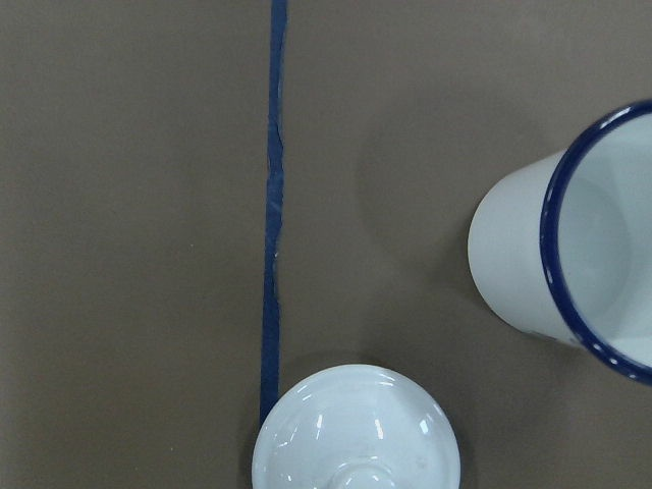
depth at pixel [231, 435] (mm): 255
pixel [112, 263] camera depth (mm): 257
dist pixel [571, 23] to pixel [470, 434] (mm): 245
